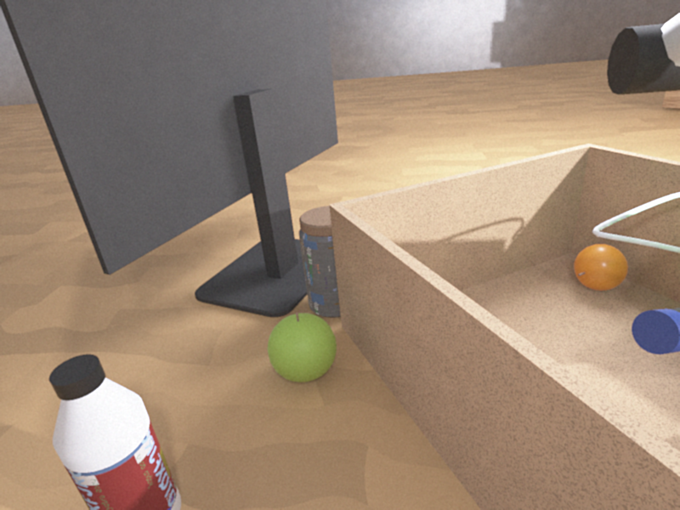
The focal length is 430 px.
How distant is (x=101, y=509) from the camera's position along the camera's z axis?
0.308 m

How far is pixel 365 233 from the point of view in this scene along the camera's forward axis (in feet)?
1.351

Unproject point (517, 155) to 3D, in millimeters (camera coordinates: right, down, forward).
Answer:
(482, -270, 1177)

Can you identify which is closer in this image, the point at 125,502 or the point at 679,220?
the point at 125,502

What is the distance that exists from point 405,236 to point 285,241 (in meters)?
0.212

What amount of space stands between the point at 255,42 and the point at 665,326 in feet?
1.826

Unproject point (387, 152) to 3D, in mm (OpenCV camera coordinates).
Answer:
(145, -314, 1327)

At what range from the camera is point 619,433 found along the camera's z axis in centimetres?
19.7

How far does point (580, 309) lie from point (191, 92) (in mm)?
541

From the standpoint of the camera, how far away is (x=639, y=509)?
7.78 inches

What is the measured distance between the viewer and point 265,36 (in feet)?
1.976

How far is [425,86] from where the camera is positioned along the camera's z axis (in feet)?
8.674

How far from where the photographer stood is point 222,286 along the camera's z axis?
26.11 inches

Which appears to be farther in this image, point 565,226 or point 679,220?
point 565,226

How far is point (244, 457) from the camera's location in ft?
1.312

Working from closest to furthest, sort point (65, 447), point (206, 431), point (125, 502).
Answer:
point (65, 447) < point (125, 502) < point (206, 431)

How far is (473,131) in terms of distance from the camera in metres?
1.479

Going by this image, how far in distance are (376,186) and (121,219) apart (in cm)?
70.3

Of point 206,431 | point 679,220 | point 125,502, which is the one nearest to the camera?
point 125,502

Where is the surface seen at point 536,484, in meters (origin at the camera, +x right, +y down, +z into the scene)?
(0.120, 0.141, 0.264)

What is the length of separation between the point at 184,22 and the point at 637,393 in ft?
1.985

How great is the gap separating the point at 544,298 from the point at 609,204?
163 millimetres
